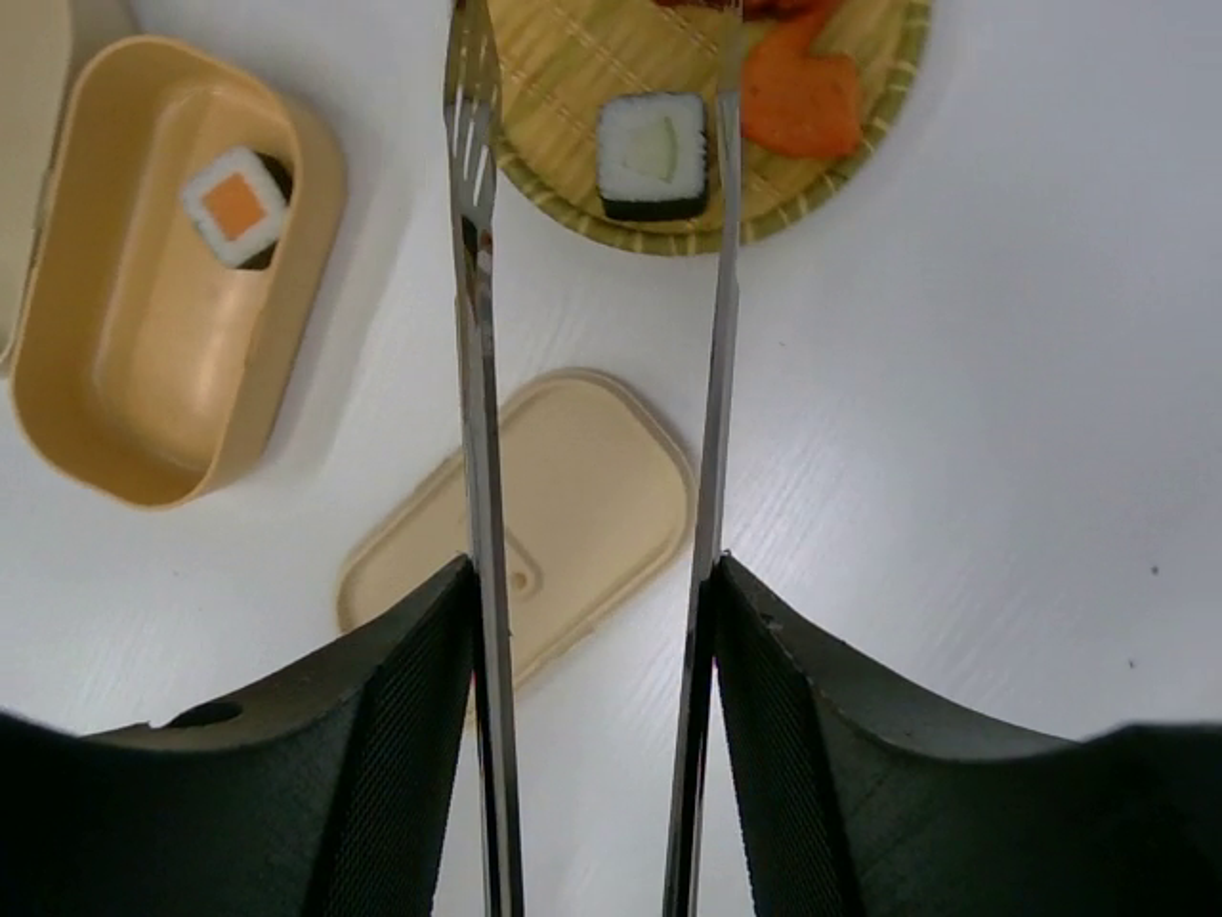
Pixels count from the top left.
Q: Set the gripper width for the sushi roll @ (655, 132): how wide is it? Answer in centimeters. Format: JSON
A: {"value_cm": 4.0}
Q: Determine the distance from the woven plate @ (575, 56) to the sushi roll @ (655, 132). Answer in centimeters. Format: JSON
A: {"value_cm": 5.5}
